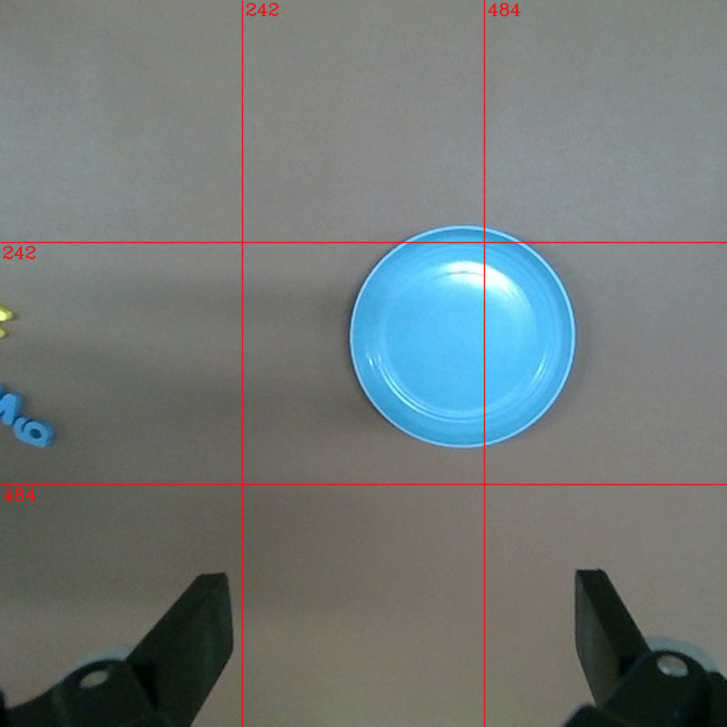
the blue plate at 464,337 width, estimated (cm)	19.6
